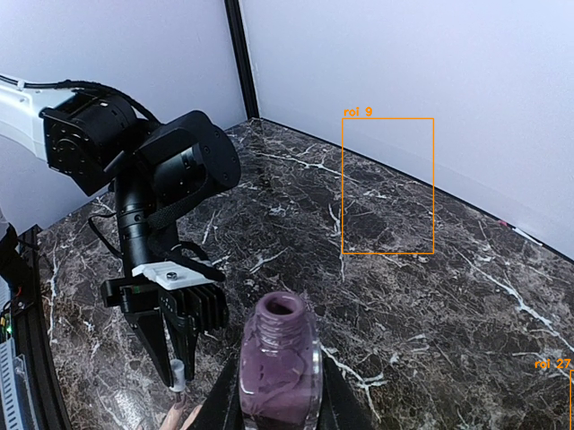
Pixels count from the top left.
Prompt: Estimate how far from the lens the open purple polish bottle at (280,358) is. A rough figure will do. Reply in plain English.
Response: About 3 inches.

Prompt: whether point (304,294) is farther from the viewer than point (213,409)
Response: Yep

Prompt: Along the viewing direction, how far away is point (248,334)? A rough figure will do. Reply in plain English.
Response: 3 inches, roughly.

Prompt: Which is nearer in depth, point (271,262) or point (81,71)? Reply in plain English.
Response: Point (271,262) is nearer.

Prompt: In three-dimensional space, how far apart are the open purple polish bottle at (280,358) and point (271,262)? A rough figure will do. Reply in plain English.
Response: It's about 15 inches.

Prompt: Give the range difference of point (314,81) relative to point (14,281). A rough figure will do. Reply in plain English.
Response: It's 10 inches farther away.

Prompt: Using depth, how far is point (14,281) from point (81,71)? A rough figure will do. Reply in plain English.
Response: roughly 20 inches

